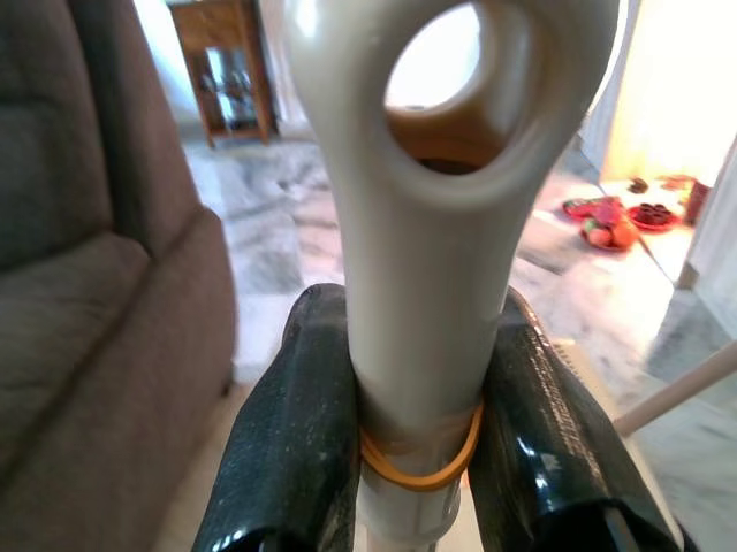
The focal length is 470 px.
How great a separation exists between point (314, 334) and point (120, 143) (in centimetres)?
79.9

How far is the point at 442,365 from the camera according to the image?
6.1 centimetres

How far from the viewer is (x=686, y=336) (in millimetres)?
1097

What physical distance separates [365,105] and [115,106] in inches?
32.10

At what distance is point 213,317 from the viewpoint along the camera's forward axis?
846 millimetres

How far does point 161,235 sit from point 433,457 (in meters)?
0.79

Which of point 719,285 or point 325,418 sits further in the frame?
point 719,285

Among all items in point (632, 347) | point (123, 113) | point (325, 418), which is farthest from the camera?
point (632, 347)

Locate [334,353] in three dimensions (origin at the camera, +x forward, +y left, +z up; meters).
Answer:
(0.067, 0.005, -0.011)

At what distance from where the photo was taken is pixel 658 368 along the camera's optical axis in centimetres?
102.3

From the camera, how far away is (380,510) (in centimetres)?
8.5

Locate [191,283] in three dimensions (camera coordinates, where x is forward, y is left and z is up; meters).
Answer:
(0.787, 0.302, -0.016)

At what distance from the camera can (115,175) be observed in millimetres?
737

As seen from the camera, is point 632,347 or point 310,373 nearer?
point 310,373

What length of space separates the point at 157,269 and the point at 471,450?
0.77m

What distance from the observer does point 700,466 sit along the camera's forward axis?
833 millimetres

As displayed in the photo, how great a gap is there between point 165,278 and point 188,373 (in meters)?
0.16

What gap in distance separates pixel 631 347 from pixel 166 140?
1068mm

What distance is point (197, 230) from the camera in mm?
823

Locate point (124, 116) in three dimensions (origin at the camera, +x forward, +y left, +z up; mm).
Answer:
(735, 388, 247)

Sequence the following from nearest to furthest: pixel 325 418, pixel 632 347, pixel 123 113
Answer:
pixel 325 418, pixel 123 113, pixel 632 347

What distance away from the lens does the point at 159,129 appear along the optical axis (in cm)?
77.1

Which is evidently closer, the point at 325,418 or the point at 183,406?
the point at 325,418
